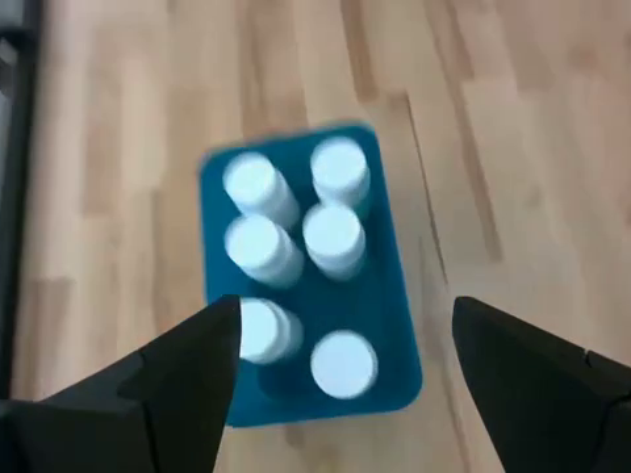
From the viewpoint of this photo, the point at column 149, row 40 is 42.7 centimeters away.
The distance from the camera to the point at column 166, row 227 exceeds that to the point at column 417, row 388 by 12.6 centimeters.
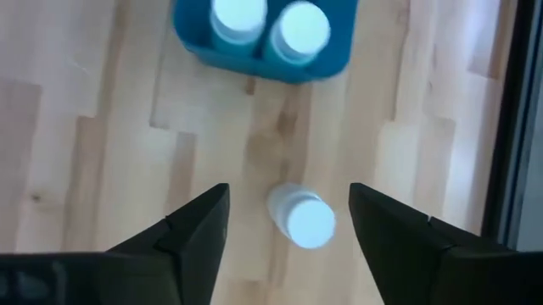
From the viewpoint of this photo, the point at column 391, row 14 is 28.0 centimeters away.
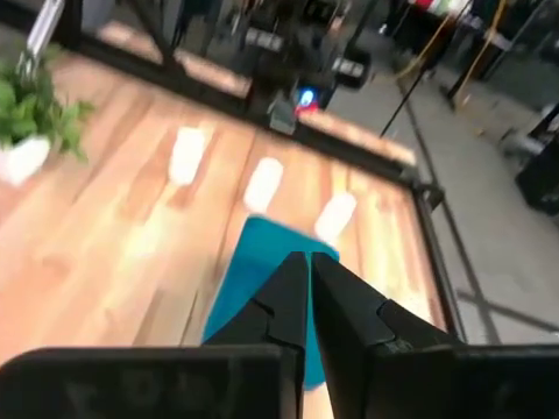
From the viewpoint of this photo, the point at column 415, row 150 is 320.7 centimeters away.
